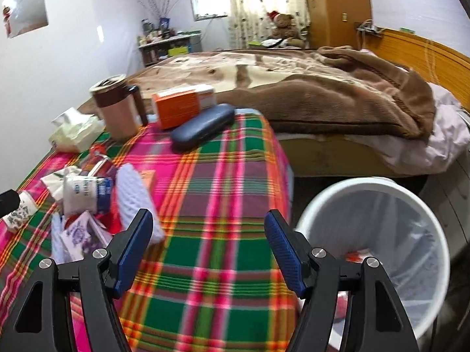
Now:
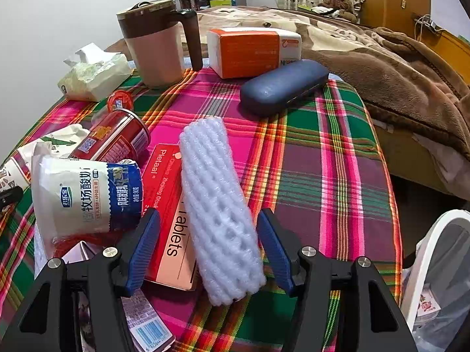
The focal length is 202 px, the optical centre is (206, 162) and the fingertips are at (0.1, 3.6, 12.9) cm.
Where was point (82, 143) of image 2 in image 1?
[80, 174]
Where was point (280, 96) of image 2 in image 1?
[194, 135]
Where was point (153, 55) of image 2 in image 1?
[116, 119]
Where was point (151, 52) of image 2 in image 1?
[114, 117]
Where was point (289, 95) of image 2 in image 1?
[201, 134]
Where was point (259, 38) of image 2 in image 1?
[182, 97]
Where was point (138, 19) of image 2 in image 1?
[104, 94]
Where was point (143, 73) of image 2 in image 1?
[111, 131]
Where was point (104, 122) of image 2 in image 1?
[90, 162]
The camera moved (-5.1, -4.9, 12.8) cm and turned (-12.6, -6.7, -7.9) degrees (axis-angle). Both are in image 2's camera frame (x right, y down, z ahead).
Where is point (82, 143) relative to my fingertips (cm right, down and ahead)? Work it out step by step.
Match in image 1: (80, 174)
Lens distortion: too large to triangulate
Depth by eye ~ 14.4 cm
Right of the camera ~ -10.2 cm
Down from the camera ~ -1.6 cm
From the fingertips = (right, down, depth) - fingertips = (-10.2, -1.6, 14.4) - (0.1, 3.6, 12.9) = (-10.3, -5.2, 1.5) cm
Between the fingers? no
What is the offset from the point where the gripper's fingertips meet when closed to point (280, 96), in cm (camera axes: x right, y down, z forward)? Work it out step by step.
Match in image 1: (194, 135)
Lens distortion: too large to triangulate
Depth by eye ~ 20.3 cm
Right of the camera ~ 8.1 cm
Down from the camera ~ -7.3 cm
From the fingertips = (right, down, depth) - fingertips = (8.1, -7.3, 20.3) - (0.1, 3.6, 12.9) = (8.0, -10.9, 7.4) cm
Between the fingers? no
